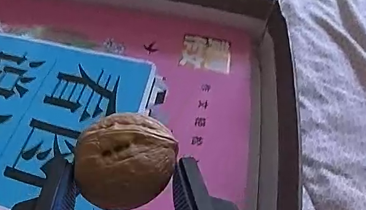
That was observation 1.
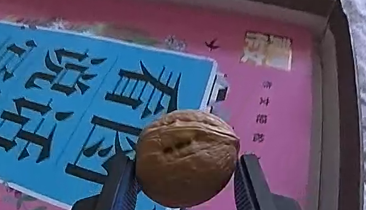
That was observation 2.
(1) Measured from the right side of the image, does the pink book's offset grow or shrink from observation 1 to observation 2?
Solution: shrink
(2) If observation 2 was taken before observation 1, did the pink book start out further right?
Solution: yes
